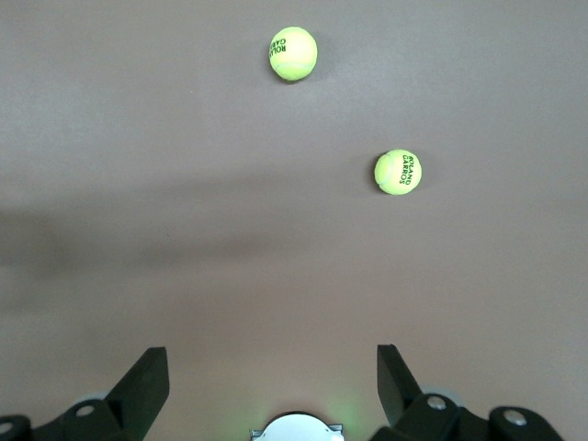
[request] Straight-line distance, gripper fingertips to the ball at pixel (292, 48)?
[reply] 42.2 centimeters
